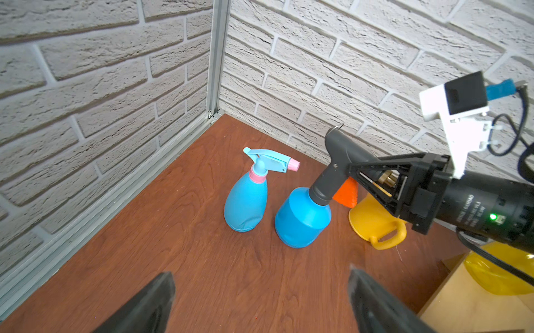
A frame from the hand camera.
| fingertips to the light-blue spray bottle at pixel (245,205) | 25 cm |
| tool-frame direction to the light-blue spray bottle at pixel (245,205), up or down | down |
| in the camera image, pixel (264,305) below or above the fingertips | below |
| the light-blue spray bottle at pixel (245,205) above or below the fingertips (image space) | above |
